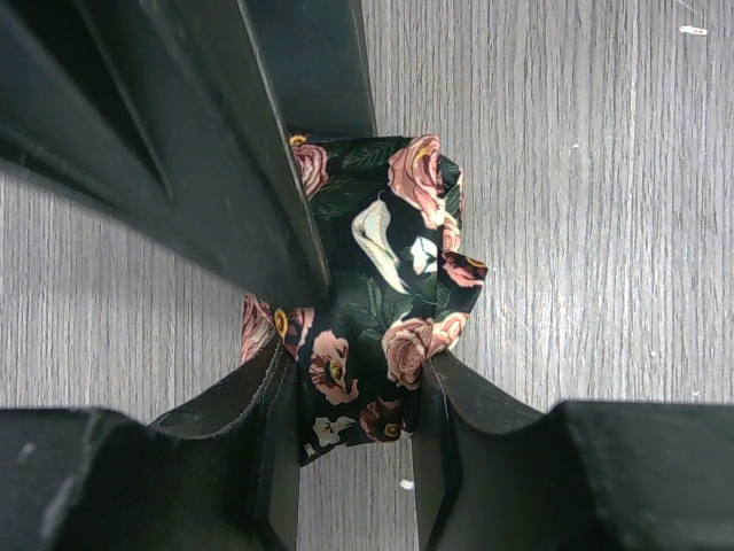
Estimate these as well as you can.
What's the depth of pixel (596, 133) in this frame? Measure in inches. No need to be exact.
6 inches
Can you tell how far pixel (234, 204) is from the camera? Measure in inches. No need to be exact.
3 inches
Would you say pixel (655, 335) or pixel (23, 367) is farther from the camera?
pixel (23, 367)
